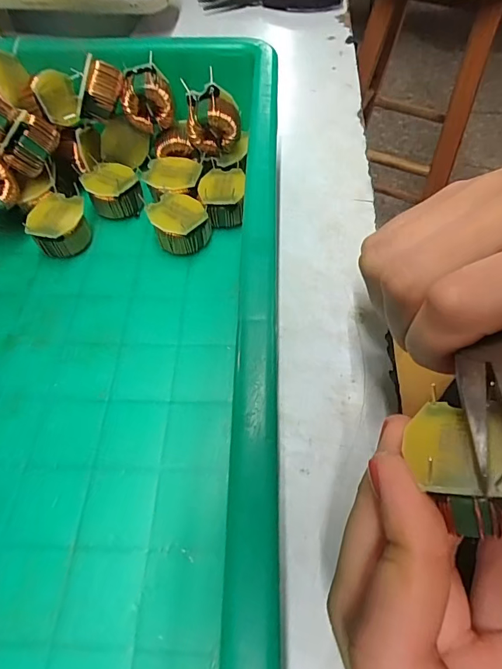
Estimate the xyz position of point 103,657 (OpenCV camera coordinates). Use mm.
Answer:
(-46, 101, 129)

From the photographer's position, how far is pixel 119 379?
181 mm

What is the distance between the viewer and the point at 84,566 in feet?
0.468

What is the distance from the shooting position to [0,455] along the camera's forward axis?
164 mm

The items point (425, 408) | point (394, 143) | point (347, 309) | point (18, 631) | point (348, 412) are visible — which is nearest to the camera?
point (425, 408)

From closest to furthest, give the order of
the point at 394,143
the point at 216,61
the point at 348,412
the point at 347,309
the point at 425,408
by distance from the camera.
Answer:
the point at 425,408 < the point at 348,412 < the point at 347,309 < the point at 216,61 < the point at 394,143

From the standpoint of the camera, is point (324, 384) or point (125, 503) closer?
point (125, 503)

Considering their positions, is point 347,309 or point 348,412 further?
point 347,309

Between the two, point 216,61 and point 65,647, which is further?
point 216,61

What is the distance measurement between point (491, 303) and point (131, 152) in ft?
0.714

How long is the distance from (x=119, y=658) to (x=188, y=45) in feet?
0.884

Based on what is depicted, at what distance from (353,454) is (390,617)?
81mm

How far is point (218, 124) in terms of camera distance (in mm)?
213

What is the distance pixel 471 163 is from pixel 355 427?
1584 mm

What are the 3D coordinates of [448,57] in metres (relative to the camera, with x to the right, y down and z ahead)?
(0.847, -1.190, 1.778)

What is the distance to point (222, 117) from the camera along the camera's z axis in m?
0.210

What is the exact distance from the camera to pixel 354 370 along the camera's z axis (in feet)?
0.597

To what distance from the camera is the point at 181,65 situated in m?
0.223

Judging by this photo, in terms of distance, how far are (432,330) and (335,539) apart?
8.2 cm

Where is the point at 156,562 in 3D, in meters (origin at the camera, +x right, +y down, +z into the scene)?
(-0.032, 0.078, 0.141)

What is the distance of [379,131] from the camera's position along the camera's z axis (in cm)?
148.5

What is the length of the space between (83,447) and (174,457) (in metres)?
0.037

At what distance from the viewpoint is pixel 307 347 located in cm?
18.8
